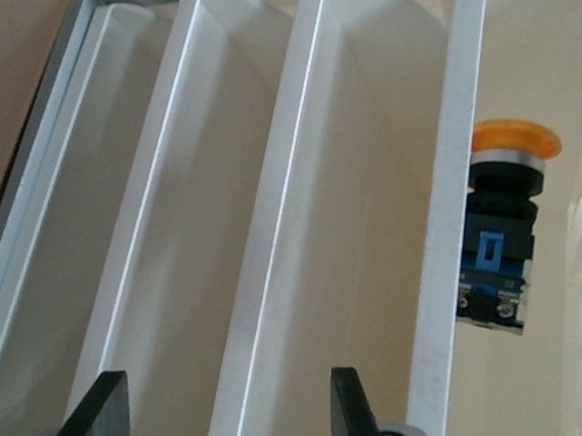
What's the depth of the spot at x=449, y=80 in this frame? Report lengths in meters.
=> 0.203 meters.
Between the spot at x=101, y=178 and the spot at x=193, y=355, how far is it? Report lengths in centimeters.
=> 10.8 centimeters.
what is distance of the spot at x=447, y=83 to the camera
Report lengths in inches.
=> 8.0 inches.
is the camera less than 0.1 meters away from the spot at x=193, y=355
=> No.
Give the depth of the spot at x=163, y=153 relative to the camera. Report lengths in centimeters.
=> 23.2 centimeters.
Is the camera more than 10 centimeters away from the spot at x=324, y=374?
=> Yes.
